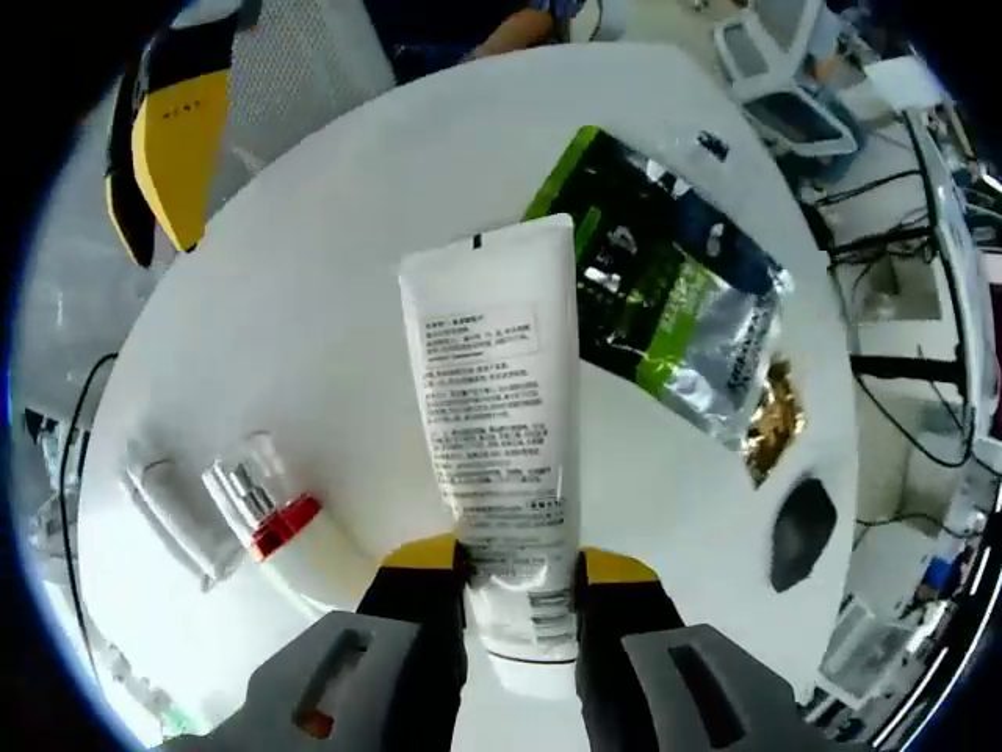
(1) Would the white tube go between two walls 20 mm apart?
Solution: no
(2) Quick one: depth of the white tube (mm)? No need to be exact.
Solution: 89
